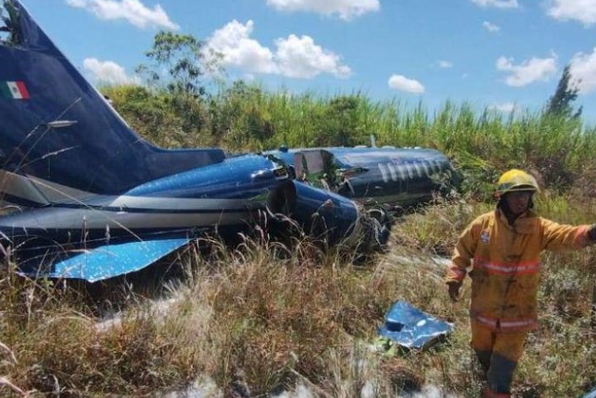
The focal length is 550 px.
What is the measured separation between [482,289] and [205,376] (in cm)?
190

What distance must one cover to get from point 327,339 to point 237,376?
0.74 metres

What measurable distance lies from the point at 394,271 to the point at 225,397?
264 cm

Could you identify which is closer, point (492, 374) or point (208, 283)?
point (492, 374)

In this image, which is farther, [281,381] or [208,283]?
[208,283]

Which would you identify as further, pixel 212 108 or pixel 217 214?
pixel 212 108

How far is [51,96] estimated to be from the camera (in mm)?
4880

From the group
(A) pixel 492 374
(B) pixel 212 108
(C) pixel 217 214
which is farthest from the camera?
(B) pixel 212 108

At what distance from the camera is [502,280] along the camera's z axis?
11.6 ft

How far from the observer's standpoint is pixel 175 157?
5.76m

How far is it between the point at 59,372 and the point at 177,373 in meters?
0.70

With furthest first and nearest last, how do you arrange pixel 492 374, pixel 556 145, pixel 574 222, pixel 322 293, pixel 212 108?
pixel 212 108 → pixel 556 145 → pixel 574 222 → pixel 322 293 → pixel 492 374

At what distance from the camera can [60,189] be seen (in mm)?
4920

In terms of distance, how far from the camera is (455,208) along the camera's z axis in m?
7.90

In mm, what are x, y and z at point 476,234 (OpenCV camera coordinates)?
(1192, 238, 3674)

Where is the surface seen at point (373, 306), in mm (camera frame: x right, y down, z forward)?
(641, 914, 4677)

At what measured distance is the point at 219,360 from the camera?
357cm

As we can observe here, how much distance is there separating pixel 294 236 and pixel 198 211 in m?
1.05

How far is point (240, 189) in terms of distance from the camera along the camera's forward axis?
570 centimetres

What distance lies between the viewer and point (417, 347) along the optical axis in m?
4.04

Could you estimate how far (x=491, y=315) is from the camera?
140 inches

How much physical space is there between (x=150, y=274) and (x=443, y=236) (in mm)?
3809

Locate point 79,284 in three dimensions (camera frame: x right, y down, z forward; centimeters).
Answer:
(-178, 70, 452)
